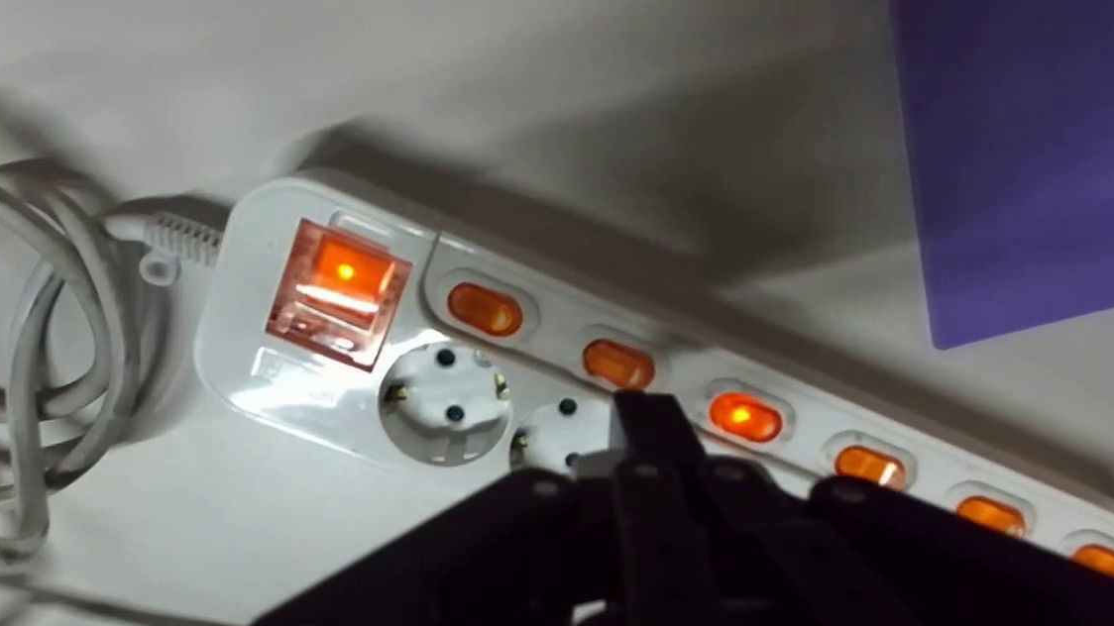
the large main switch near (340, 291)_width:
3.2 cm
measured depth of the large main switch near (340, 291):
20.4 cm
